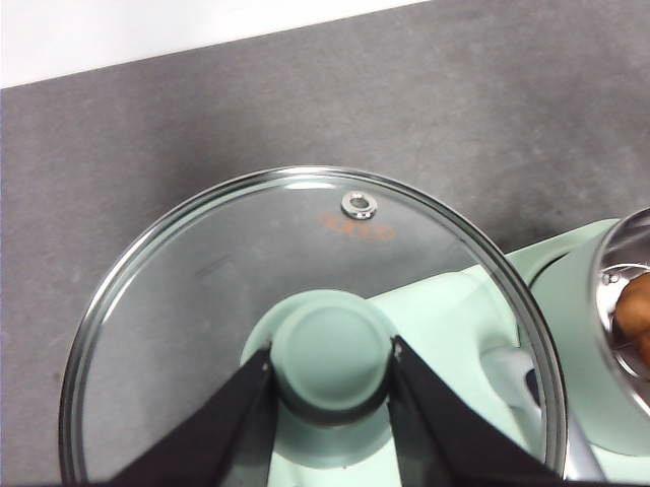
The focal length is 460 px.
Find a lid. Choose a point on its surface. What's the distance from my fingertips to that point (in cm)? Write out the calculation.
Where the fingertips would meet: at (336, 354), depth ≈ 12.3 cm
Lid: at (256, 264), depth ≈ 17.9 cm
Forward = object depth - fingertip depth = 17.9 - 12.3 = 5.6 cm
Right of the fingertips ≈ -3.1 cm
Down from the fingertips ≈ -2.2 cm
Distance = √(forward² + right² + down²) = √(5.6² + (-3.1)² + (-2.2)²) = 6.8 cm
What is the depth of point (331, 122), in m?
0.463
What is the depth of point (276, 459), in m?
0.148
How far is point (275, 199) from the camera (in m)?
0.177
